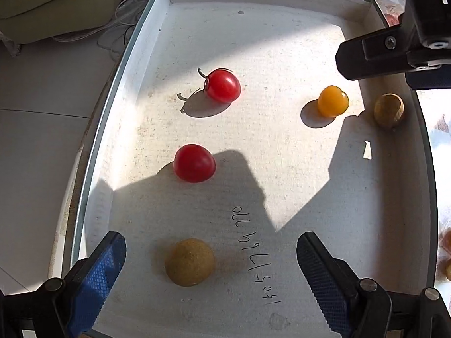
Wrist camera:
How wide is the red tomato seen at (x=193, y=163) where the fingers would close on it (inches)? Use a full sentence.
The width of the red tomato seen at (x=193, y=163) is 0.9 inches.
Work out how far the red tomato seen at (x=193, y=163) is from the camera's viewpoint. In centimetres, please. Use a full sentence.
Looking through the camera, the red tomato seen at (x=193, y=163) is about 13.3 centimetres away.
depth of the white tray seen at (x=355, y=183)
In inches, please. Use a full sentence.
The white tray seen at (x=355, y=183) is at a depth of 5.5 inches.
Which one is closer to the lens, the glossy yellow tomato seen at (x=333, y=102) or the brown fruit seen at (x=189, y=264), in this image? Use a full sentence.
The nearer to the camera, of the glossy yellow tomato seen at (x=333, y=102) and the brown fruit seen at (x=189, y=264), is the brown fruit.
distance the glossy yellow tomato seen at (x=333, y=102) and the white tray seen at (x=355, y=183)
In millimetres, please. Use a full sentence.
A straight line from the glossy yellow tomato seen at (x=333, y=102) to the white tray seen at (x=355, y=183) would be 54 millimetres long.
